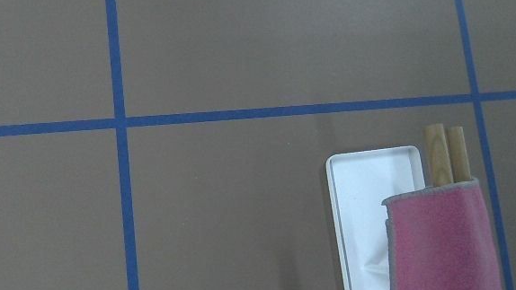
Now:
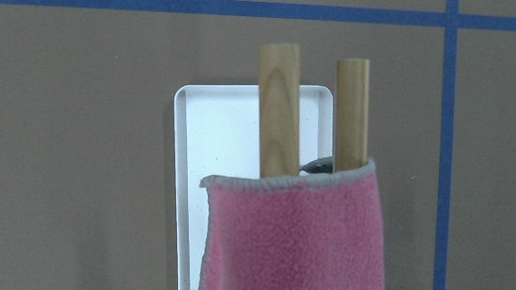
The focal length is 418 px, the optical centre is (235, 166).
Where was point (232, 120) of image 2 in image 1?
[360, 173]
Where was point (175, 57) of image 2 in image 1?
[322, 139]
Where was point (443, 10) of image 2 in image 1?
[469, 92]
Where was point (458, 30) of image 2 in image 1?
[481, 102]
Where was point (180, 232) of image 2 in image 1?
[340, 249]
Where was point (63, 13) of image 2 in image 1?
[256, 121]
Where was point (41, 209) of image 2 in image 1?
[255, 243]
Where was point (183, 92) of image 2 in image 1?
[331, 159]
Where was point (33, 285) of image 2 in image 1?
out of view
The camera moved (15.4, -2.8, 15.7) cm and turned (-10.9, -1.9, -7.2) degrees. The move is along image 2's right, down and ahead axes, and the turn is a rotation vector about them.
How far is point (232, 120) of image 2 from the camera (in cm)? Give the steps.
In image 1: (360, 173)
Lens distortion: small
With the camera's turn undone = (360, 173) rotated by (10.9, 1.9, 7.2) degrees = (380, 110)
Disparity in x = 380 − 232 = 148 px
Pixels from centre = 380 − 235 = 145 px
Depth = (focal length × move right − pixels from centre × move ahead) ÷ disparity = (418 × 15.4 − 145 × 15.7) ÷ 148 = (6437.2 − 2276.5) ÷ 148 = 4160.7 ÷ 148 = 28.1 cm
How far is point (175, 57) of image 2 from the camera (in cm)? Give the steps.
In image 1: (322, 139)
Lens distortion: small
With the camera's turn undone = (322, 139) rotated by (10.9, 1.9, 7.2) degrees = (347, 69)
Disparity in x = 347 − 175 = 172 px
Pixels from centre = 347 − 235 = 112 px
Depth = (focal length × move right − pixels from centre × move ahead) ÷ disparity = (418 × 15.4 − 112 × 15.7) ÷ 172 = (6437.2 − 1758.4) ÷ 172 = 4678.8 ÷ 172 = 27.2 cm
